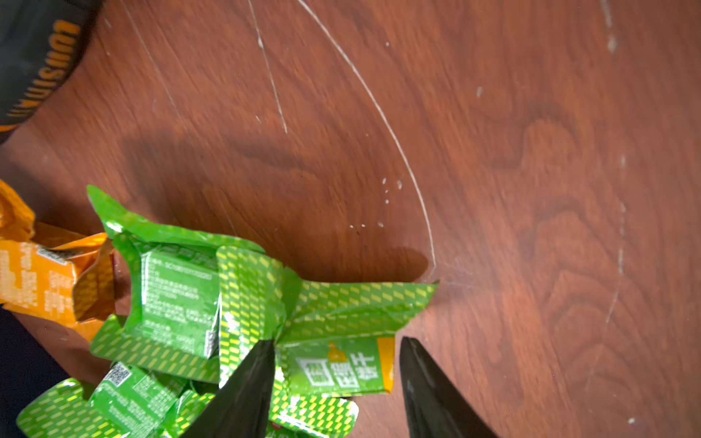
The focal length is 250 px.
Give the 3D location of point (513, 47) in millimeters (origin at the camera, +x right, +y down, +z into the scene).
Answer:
(55, -51, 79)

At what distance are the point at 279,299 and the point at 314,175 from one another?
0.044 m

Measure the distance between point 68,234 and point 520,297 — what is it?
199 mm

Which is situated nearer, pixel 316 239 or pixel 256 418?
pixel 256 418

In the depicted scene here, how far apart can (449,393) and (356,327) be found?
32 millimetres

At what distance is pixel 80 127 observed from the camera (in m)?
0.100

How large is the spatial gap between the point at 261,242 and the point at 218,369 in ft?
0.171

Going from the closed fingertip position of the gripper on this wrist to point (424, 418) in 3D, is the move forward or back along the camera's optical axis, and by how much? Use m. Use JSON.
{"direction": "back", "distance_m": 0.019}

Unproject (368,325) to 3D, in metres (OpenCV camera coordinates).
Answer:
(0.009, 0.035, 0.086)

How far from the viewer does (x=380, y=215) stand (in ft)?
0.315

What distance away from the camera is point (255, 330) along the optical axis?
8.7 cm

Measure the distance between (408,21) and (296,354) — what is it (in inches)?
4.34

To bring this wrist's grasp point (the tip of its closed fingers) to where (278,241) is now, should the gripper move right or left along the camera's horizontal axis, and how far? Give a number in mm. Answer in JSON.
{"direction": "left", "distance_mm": 27}

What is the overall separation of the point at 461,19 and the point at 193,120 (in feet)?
0.329

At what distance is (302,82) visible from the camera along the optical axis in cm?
8.8

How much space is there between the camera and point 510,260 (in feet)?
0.312

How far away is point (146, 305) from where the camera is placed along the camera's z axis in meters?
0.095

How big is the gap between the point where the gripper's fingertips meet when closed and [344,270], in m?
0.031

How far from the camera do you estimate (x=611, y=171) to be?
85 mm

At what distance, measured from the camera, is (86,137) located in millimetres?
101

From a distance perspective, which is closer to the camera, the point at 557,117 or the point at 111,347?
the point at 557,117

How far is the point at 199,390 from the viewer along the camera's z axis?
12.0cm

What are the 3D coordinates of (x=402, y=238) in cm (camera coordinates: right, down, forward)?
(2.4, 0.8, 9.7)

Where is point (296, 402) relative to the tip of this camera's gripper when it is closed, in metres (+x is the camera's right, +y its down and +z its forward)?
(-0.021, 0.027, 0.015)
